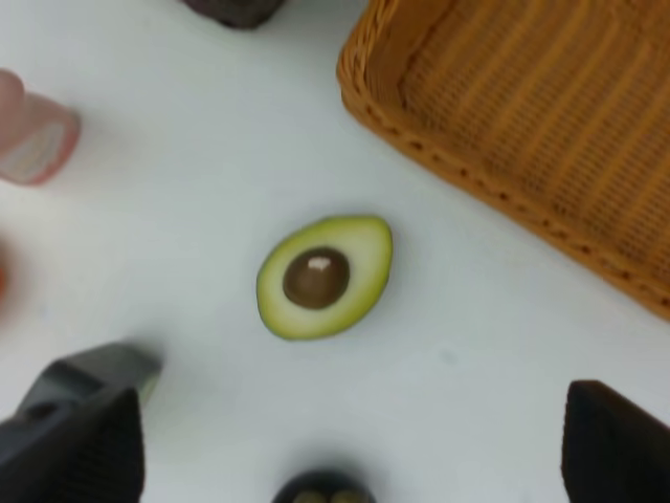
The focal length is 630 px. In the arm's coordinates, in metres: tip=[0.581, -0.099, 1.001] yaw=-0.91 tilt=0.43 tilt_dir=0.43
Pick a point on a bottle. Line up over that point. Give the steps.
Bottle: pixel (38, 128)
Going straight down, the gripper lands at: (297, 320)
Error right in the image: about -0.139 m
Error up in the image: about 0.105 m
Image right, in the arm's axes = (cos(yaw), sin(yaw)) = (cos(-0.91), sin(-0.91)) = (0.614, -0.790)
Image up, in the arm's axes = (-sin(yaw), cos(yaw)) = (0.790, 0.614)
Move = error right * image right + error up * image up = -0.139 * (0.614, -0.790) + 0.105 * (0.790, 0.614) = (-0.002, 0.174) m
New position = tip + move = (0.581, -0.099) + (-0.002, 0.174) = (0.579, 0.075) m
Length of the move = sqrt((-0.002)^2 + 0.174^2) = 0.174 m
Lined up to begin with (within 0.02 m)? 0.174 >= 0.02, so no
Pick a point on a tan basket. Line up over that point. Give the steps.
Tan basket: pixel (534, 102)
Going straight down, the gripper lands at: (297, 320)
Error right in the image: about 0.151 m
Error up in the image: about 0.132 m
Image right, in the arm's axes = (cos(yaw), sin(yaw)) = (cos(-0.91), sin(-0.91)) = (0.614, -0.790)
Image up, in the arm's axes = (-sin(yaw), cos(yaw)) = (0.790, 0.614)
Move = error right * image right + error up * image up = 0.151 * (0.614, -0.790) + 0.132 * (0.790, 0.614) = (0.197, -0.038) m
New position = tip + move = (0.581, -0.099) + (0.197, -0.038) = (0.778, -0.137) m
Length of the move = sqrt(0.197^2 + (-0.038)^2) = 0.201 m
Lined up to begin with (within 0.02 m)? 0.201 >= 0.02, so no
